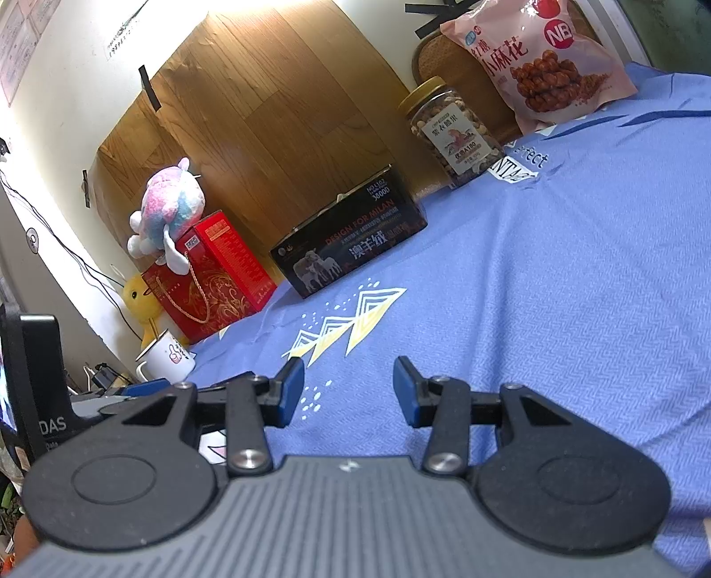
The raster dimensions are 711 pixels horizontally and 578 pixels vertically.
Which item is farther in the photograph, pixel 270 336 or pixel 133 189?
pixel 133 189

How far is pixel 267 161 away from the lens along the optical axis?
512 millimetres

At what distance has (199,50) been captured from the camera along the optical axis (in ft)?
1.407

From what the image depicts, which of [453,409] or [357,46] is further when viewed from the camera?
[357,46]

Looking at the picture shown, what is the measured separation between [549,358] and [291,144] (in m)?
0.488

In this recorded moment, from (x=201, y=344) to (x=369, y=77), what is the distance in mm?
534

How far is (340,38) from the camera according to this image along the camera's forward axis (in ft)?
1.306

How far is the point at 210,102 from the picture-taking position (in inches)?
18.56

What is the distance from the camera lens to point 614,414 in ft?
0.273

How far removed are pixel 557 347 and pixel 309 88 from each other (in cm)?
48.9

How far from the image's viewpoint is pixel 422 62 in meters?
0.408

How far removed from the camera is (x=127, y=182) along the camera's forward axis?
57.1cm

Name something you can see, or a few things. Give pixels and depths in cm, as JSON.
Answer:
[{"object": "pink snack bag", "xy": [547, 62], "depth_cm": 29.0}, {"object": "black box", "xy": [351, 242], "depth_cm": 35.8}]

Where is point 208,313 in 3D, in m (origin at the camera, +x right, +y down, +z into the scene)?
(-0.249, 0.044, 0.543)

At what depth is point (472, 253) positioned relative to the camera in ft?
0.741

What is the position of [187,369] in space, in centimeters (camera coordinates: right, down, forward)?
(-26.5, 13.1, 48.1)

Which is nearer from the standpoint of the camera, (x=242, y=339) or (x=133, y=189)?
(x=242, y=339)

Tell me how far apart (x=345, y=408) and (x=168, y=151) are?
1.948 feet
